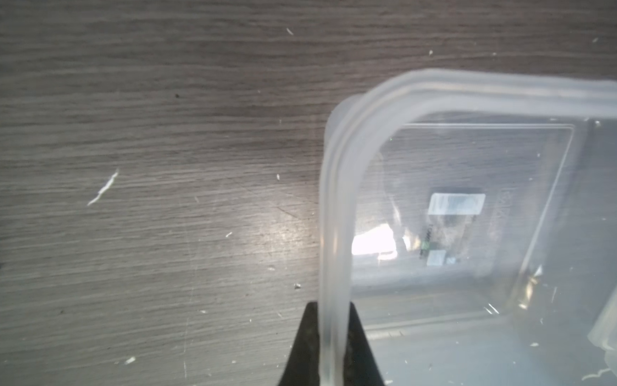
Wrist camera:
**Give the depth of the label at (454, 230) relative to the camera. Tell me briefly.**
Its depth is about 5.4 inches.

**How far into the scene is point (132, 11), counting from the camera? Tell me briefly.**
About 3.7 inches.

**Which sits in front relative to the camera, point (279, 369) or point (74, 167)? Tell me briefly.**
Point (74, 167) is closest.

**distance from camera to point (569, 25)? Tell me briefly.**
4.1 inches from the camera.

**Pick the farther one: point (335, 377) or point (238, 139). Tell me briefly.**
The farther one is point (238, 139).

**How far apart are point (238, 139) and the label at (454, 230) in real space, point to point? Tell me briefly.**
Around 5.2 inches, point to point.

**Distance of point (166, 186) from the lens? Tell me briefly.**
Depth: 4.8 inches.

